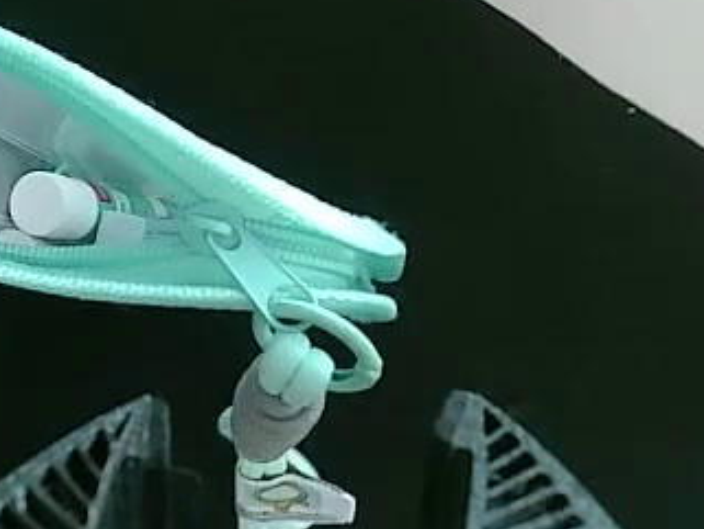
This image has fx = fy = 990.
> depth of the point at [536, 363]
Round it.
39 centimeters
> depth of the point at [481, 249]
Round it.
41 centimeters
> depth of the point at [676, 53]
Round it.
43 centimeters
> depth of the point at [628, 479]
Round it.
37 centimeters
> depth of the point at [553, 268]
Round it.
41 centimeters
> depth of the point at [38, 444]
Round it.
33 centimeters
